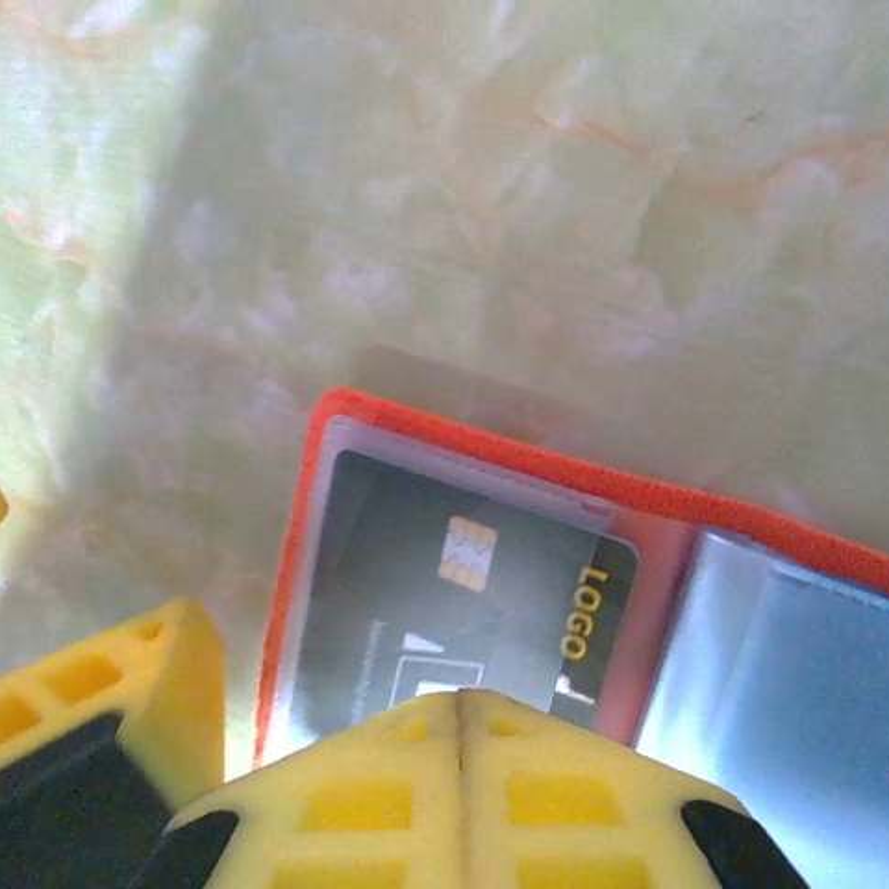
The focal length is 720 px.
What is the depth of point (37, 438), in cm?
20.8
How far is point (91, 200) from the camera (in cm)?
18.5
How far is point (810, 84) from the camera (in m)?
0.10
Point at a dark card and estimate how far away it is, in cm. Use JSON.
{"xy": [447, 588], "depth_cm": 13.0}
